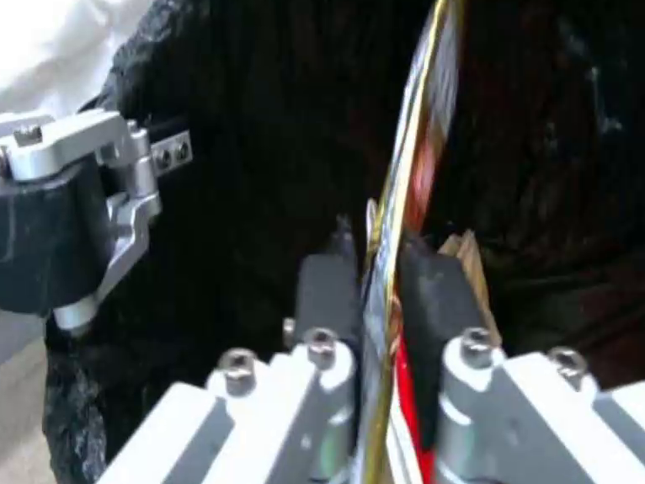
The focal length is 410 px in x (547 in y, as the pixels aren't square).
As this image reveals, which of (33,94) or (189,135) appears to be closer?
(189,135)

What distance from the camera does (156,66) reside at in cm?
17.6

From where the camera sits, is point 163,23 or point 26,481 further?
point 26,481

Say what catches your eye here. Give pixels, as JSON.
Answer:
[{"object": "long snack wrapper", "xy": [416, 159]}]

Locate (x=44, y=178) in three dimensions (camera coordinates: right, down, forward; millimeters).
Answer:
(-77, -13, 116)

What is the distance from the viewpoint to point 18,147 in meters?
0.114

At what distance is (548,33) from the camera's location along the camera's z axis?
208mm

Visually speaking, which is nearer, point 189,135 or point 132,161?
point 132,161

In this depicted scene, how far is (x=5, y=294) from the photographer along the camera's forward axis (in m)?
0.120

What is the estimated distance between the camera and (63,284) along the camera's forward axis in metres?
0.124

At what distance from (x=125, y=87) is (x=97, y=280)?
0.068 metres

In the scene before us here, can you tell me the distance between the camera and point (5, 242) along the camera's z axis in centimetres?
11.4

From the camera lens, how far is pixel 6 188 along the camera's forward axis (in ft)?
0.369

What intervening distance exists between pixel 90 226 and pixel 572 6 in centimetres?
21.8

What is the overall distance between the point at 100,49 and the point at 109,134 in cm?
38.4

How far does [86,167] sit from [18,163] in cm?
1.9

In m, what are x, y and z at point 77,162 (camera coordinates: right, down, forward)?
(-0.074, -0.018, 0.125)

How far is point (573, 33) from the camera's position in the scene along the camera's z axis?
199 millimetres
